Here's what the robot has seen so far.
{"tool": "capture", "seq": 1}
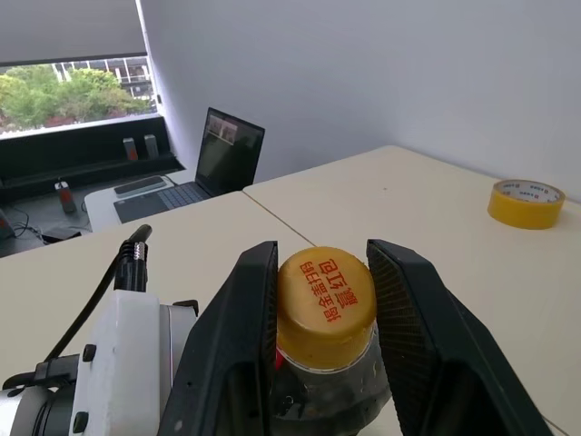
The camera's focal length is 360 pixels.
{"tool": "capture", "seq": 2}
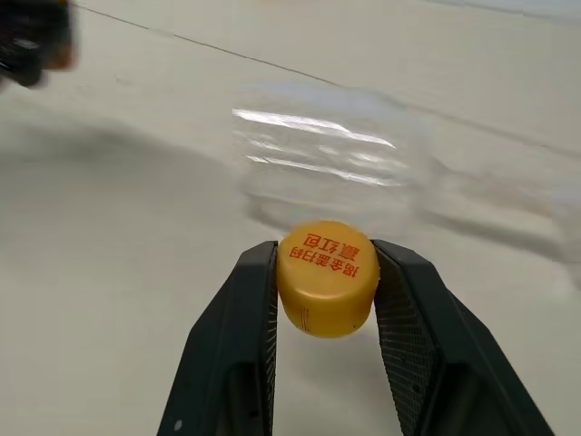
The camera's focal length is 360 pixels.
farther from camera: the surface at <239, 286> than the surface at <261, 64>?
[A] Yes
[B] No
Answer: B
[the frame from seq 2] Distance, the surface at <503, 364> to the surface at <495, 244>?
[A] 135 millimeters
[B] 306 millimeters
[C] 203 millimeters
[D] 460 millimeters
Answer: A
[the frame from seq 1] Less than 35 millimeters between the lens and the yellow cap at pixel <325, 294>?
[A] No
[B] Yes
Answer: A
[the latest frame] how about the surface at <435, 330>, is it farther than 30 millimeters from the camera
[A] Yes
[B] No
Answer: A
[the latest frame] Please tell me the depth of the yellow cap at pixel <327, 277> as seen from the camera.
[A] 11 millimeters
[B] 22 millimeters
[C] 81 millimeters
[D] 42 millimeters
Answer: C
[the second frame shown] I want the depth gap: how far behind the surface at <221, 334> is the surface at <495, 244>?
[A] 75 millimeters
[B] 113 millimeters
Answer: B
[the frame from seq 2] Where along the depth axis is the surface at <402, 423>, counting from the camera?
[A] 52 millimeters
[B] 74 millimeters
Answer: B
